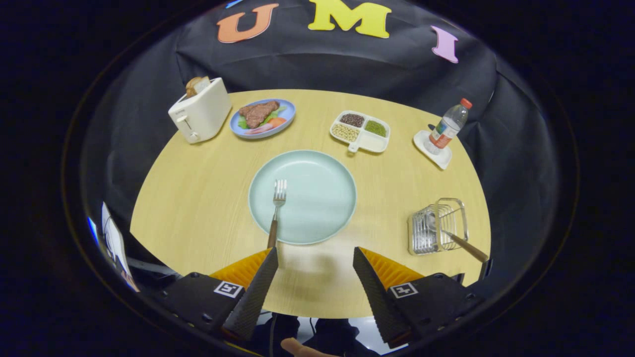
1. Check whether the camera can see a wooden table. True or false?
True.
2. How far into the scene is the white toaster, counting from the camera? Answer in centimetres. Tell me briefly. If something is missing from the image, reply 'can't see it'.
About 28 cm from the camera.
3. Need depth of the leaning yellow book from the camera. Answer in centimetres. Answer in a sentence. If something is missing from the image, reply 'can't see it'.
can't see it
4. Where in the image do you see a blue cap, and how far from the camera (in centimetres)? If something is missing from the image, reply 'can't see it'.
can't see it
5. distance camera the plate at (x=317, y=199)
Answer in centimetres. Tell me briefly. If something is missing from the image, reply 'can't see it'.
Roughly 31 cm.
6. Check whether the camera can see a white coaster. True or false?
True.
